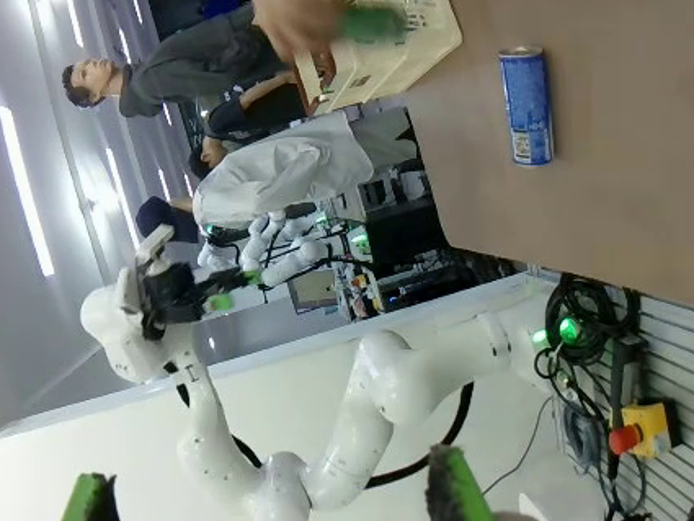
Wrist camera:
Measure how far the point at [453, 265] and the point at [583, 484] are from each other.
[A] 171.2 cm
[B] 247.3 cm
B
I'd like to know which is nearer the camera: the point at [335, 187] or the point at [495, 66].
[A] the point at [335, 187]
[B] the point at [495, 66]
B
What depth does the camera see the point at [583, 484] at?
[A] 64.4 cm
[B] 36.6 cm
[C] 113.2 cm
C
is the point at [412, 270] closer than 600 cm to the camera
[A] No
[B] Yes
B
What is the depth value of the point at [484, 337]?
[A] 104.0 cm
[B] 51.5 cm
A
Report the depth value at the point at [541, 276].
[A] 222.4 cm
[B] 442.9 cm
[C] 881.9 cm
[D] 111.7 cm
D
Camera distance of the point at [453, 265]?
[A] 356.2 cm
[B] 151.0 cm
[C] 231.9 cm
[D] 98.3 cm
A
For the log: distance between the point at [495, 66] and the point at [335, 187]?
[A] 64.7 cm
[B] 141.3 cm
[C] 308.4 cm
B
